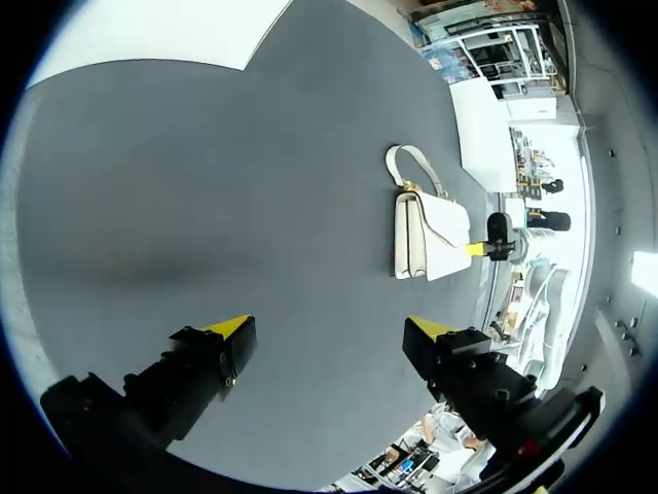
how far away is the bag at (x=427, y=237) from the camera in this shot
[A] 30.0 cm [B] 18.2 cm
[A]

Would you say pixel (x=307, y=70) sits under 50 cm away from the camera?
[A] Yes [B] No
[A]

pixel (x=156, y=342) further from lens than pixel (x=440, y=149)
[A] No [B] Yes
[A]

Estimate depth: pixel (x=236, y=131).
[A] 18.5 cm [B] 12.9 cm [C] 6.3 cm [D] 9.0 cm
[A]

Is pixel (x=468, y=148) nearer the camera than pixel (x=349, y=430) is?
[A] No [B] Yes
[A]

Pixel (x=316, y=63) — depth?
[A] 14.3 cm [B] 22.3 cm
[B]

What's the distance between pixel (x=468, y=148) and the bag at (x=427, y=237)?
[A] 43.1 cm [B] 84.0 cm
[A]

